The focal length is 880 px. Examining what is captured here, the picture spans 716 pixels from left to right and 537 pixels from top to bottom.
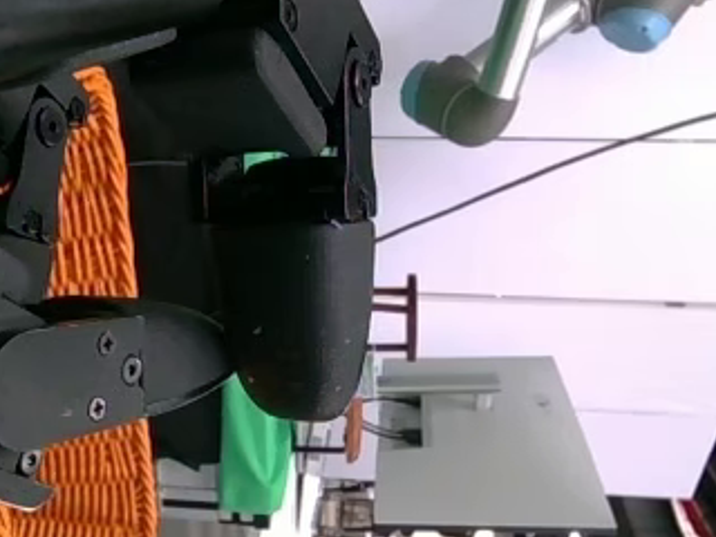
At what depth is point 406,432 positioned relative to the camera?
1.527m

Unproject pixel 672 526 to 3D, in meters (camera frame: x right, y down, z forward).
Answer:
(1.875, 1.554, 5.588)

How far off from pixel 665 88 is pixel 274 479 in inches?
54.24

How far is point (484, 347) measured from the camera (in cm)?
222.1

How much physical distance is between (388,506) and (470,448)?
7.57 inches

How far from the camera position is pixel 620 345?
2192mm

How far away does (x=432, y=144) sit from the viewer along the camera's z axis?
6.801 ft

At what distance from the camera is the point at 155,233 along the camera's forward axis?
2.754 feet

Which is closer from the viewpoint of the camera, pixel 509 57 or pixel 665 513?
pixel 509 57

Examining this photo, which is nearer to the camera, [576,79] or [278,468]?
[278,468]

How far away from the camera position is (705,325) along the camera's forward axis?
7.000 feet

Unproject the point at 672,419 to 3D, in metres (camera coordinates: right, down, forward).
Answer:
(0.784, 0.379, 2.332)

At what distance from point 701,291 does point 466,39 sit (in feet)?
2.602

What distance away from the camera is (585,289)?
6.933 feet

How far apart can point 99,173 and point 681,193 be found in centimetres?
184.7

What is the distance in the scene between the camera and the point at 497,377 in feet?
5.228

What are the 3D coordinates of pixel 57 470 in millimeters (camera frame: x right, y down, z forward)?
(-163, 110, 465)

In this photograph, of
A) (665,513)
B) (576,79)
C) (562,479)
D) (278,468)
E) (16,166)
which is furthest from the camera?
(665,513)

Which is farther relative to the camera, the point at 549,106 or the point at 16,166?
the point at 549,106

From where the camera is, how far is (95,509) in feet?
1.561

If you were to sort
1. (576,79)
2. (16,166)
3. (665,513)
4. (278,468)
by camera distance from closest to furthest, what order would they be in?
(16,166)
(278,468)
(576,79)
(665,513)

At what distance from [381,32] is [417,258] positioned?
53.3 cm

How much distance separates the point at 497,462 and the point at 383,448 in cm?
18.4
